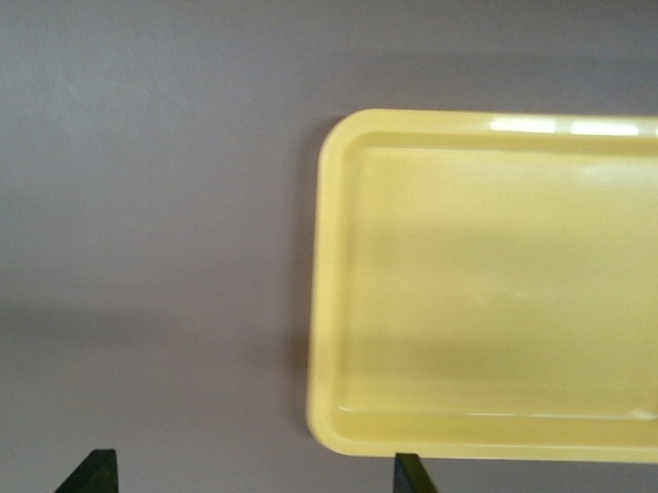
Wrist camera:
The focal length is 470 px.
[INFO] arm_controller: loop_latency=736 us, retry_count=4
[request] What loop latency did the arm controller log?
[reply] 736 us
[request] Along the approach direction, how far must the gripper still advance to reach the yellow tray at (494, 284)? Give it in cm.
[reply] Around 21 centimeters to go.
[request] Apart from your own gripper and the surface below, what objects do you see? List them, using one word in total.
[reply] Tray
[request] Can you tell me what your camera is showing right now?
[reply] I see an empty yellow tray on a plain grey surface, with the dark tips of my gripper at the bottom edge.
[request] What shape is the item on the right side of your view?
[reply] Rectangular with rounded corners
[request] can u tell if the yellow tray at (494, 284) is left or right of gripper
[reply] I'm going with right.
